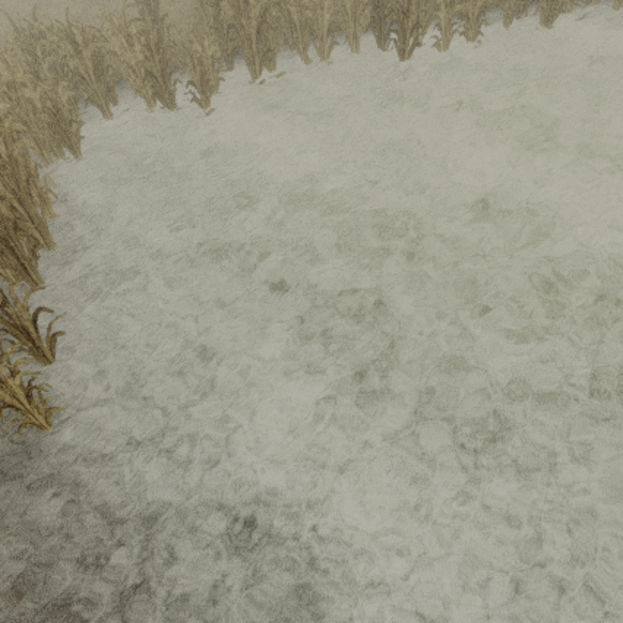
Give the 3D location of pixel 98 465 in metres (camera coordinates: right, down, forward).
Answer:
(-2.13, 1.55, 4.45)

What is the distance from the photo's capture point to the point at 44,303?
640 cm

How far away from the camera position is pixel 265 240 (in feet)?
23.0

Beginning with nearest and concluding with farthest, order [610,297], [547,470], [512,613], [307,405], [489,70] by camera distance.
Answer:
[512,613]
[547,470]
[307,405]
[610,297]
[489,70]

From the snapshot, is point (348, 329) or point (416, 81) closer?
point (348, 329)

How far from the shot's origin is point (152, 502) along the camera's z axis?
4.11 m

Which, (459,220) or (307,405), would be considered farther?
(459,220)

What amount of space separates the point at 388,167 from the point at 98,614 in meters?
7.35

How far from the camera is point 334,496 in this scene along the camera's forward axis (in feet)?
13.2

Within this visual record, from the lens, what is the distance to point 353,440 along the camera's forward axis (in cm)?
443

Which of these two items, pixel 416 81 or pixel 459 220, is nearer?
pixel 459 220

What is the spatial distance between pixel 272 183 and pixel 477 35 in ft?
19.0

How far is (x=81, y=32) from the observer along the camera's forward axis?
9508 millimetres

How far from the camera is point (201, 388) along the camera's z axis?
5064 millimetres

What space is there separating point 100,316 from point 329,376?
3.21 m

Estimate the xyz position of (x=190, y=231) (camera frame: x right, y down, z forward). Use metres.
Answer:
(-1.87, -1.18, 7.38)

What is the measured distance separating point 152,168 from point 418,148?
4796 mm

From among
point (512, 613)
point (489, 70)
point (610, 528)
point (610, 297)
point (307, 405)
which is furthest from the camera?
point (489, 70)

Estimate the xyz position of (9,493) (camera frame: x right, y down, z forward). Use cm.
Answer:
(-296, 179, 430)

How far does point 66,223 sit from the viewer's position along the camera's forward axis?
25.9ft

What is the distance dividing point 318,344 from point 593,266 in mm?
3516

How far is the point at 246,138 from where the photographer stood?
9470 mm

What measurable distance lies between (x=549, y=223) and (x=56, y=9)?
18490mm
